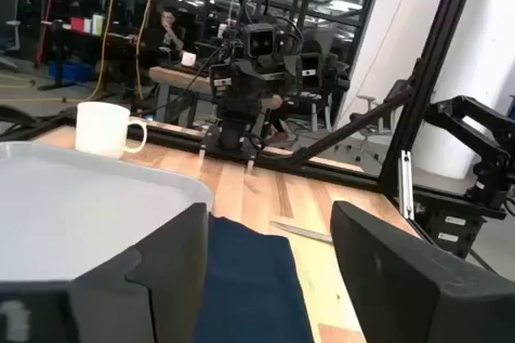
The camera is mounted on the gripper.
[request] please estimate depth for the tray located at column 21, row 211
a) 129.3 cm b) 41.8 cm c) 73.5 cm
[reply] b
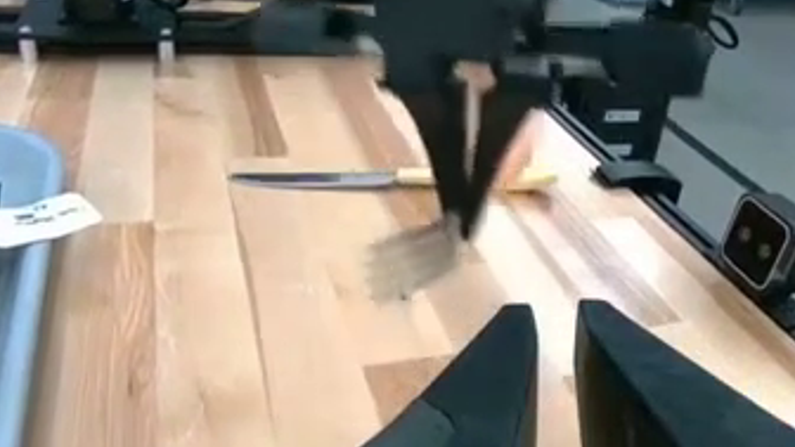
[request] please estimate depth for the knife located at column 405, row 173
a) 52.1 cm b) 99.6 cm c) 190.4 cm d) 27.2 cm
[reply] a
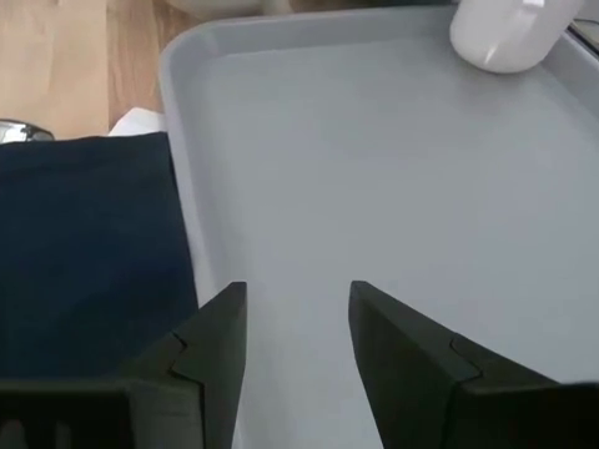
[request] please estimate depth for the tray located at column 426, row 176
a) 28.1 cm b) 39.8 cm
[reply] a
